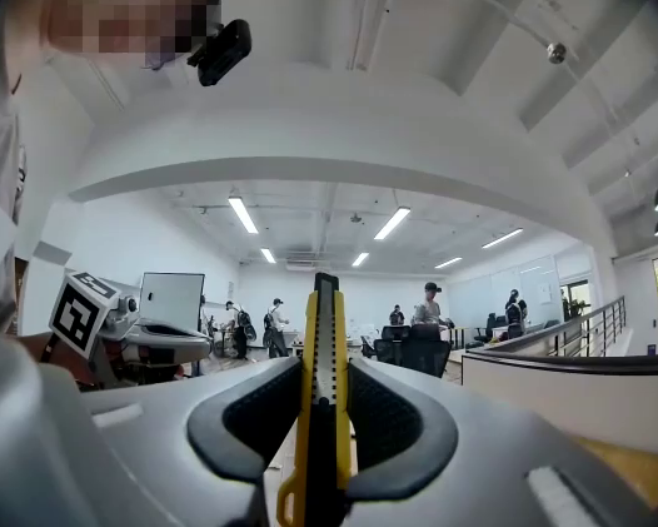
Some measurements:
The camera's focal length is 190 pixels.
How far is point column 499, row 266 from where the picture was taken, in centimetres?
471.2
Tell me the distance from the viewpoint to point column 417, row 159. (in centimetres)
116.8
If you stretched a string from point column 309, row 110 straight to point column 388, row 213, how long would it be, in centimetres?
366.1
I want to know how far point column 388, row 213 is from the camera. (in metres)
4.494
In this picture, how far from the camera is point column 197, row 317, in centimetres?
212.2
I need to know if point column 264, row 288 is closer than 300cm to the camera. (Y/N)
N.
